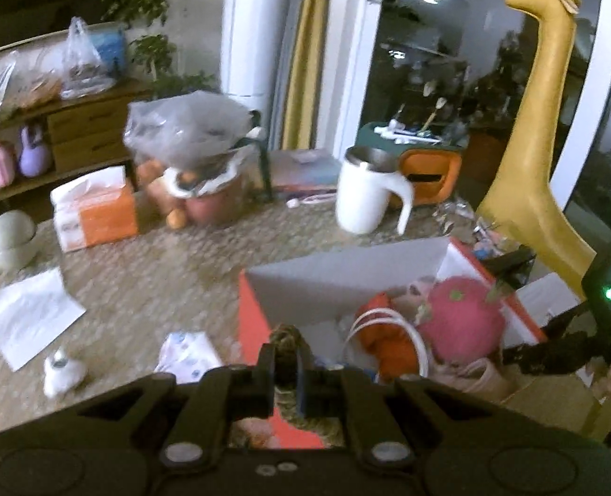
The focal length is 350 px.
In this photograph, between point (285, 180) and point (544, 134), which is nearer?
point (285, 180)

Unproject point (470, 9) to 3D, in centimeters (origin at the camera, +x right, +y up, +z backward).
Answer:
(160.5, 231.2, -251.7)

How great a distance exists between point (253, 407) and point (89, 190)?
20.44 inches

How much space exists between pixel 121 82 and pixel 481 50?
123.10 inches

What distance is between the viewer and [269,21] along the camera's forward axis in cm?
144.3

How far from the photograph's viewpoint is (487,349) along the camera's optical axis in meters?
0.325

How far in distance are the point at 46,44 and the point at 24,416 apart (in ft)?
5.831

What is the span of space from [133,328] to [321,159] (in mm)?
508

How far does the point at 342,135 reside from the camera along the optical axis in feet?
5.986

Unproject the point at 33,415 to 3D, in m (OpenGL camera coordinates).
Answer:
(-0.288, -0.174, -0.256)

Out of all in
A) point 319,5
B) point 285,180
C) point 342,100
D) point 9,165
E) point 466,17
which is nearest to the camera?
point 285,180

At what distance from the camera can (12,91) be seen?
39.10 inches

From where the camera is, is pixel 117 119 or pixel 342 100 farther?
pixel 342 100

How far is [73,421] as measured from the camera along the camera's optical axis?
57 millimetres

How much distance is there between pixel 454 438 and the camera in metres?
0.060

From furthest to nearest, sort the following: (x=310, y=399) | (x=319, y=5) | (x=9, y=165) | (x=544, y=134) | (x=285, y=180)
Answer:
1. (x=319, y=5)
2. (x=9, y=165)
3. (x=544, y=134)
4. (x=285, y=180)
5. (x=310, y=399)

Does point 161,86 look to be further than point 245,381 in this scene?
Yes

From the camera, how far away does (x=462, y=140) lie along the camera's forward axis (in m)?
2.612

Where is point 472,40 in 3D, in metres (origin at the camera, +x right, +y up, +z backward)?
(1.638, 2.037, -2.699)

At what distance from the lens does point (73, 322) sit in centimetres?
36.6

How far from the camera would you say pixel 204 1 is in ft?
4.726

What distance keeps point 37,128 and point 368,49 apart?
1620 millimetres

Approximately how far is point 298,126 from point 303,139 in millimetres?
81
